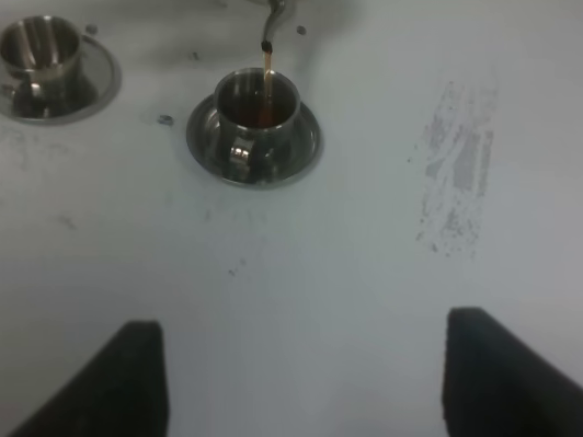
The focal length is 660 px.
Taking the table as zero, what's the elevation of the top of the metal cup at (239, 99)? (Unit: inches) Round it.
It reaches 2 in.
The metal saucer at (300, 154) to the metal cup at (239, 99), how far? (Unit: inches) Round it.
Around 2 in.
